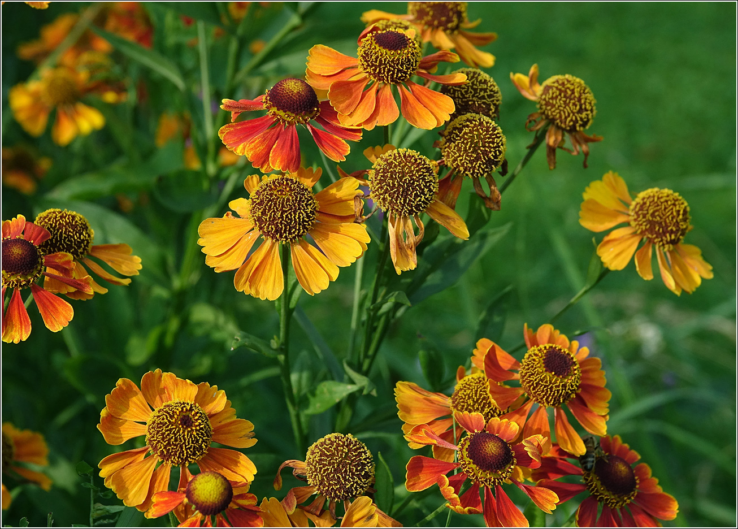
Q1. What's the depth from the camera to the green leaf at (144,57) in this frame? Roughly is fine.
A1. 43 cm

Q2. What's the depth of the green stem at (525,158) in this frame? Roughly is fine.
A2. 33 cm

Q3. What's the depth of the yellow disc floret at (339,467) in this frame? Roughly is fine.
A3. 28 cm

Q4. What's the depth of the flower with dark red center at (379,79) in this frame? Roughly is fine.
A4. 31 cm

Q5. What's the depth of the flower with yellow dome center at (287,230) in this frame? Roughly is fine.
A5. 30 cm

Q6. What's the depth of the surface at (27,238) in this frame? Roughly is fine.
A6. 31 cm

